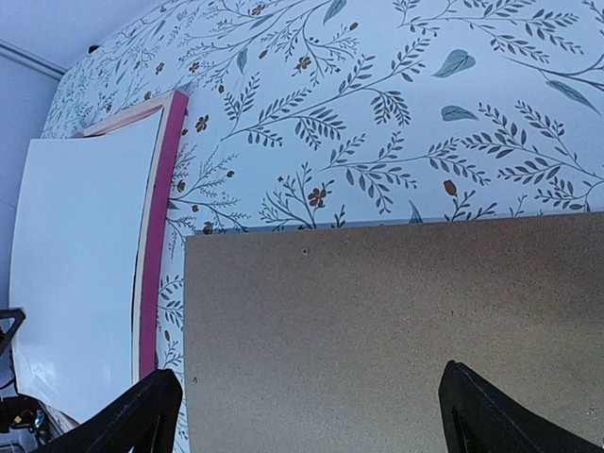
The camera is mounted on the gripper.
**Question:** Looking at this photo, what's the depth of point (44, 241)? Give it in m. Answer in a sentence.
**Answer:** The depth of point (44, 241) is 0.336 m.

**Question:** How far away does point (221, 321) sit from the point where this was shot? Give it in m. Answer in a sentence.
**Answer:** Point (221, 321) sits 0.225 m from the camera.

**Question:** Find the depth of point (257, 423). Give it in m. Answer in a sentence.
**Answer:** The range from the camera to point (257, 423) is 0.199 m.

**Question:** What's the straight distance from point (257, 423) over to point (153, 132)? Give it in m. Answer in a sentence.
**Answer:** The distance separating point (257, 423) and point (153, 132) is roughly 0.279 m.

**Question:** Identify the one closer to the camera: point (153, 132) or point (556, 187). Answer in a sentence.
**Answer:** Between point (153, 132) and point (556, 187), the one closer to the camera is point (556, 187).

